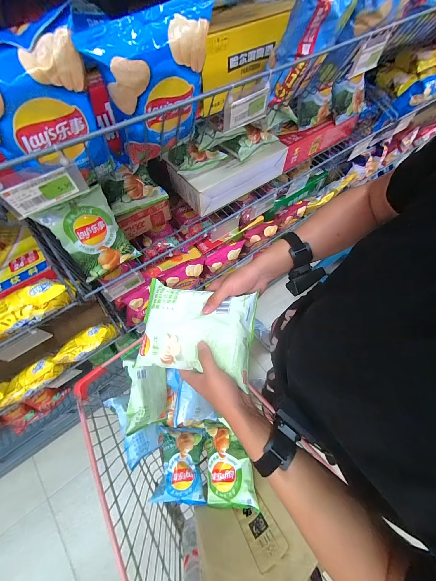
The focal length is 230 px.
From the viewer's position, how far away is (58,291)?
446mm

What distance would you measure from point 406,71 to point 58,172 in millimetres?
1443

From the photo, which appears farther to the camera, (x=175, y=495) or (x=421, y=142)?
(x=421, y=142)

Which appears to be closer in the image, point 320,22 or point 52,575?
point 320,22

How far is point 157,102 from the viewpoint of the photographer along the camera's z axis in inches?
12.65

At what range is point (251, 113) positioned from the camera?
41.5cm

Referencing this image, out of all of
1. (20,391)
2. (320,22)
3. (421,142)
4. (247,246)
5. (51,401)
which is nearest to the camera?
(320,22)

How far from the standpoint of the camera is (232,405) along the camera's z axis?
33.0cm

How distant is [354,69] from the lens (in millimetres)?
492

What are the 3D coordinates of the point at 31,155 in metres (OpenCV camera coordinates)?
(-0.220, -0.159, 0.273)

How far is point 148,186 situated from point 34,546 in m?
1.52

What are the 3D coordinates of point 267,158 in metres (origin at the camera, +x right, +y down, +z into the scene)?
(0.157, -0.417, 0.733)

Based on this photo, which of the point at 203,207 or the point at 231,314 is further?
the point at 203,207

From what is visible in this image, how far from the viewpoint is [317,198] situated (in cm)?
99.2

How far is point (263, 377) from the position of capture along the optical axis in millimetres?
1213

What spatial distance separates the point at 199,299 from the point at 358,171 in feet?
3.42

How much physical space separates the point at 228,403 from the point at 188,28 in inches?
19.07

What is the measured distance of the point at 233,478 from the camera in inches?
25.10

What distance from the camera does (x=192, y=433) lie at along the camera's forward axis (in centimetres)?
73.5

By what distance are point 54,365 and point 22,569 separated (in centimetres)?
103.5

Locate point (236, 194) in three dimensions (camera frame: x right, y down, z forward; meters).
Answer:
(0.063, -0.318, 0.771)

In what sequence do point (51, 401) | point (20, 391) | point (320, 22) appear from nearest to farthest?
point (320, 22)
point (20, 391)
point (51, 401)

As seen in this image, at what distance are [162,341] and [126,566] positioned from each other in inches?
17.85
